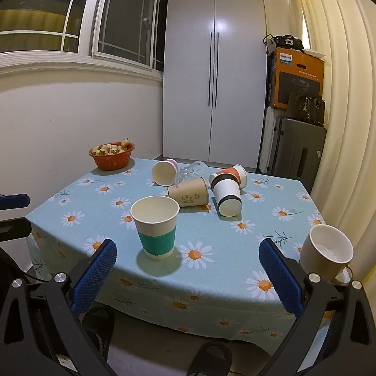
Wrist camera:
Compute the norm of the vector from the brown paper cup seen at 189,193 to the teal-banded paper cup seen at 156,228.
170 millimetres
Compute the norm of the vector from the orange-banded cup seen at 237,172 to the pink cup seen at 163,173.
210 millimetres
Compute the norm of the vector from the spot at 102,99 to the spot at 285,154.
1271 millimetres
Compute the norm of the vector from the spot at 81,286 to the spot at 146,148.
1622 millimetres
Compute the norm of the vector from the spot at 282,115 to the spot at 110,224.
1419 millimetres
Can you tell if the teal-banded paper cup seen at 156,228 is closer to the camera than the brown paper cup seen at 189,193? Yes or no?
yes
